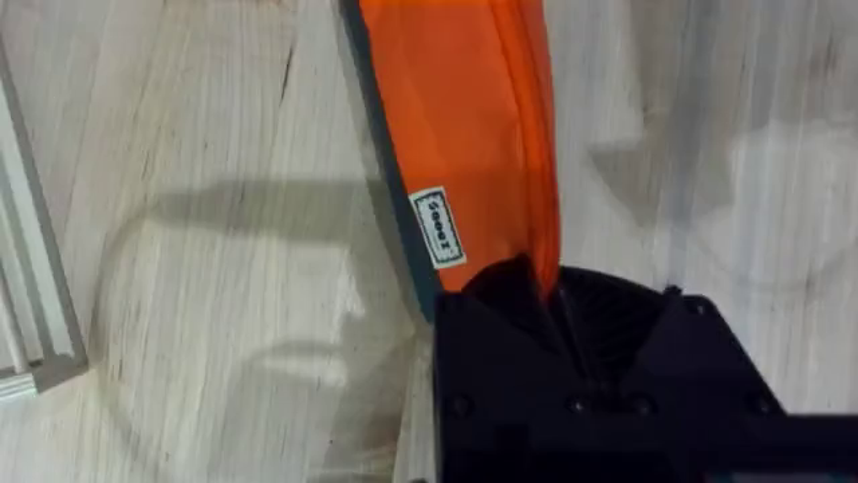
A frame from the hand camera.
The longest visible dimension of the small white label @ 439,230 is 1.4 inches.
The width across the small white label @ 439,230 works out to 0.6 inches.
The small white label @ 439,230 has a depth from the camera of 8.2 inches.
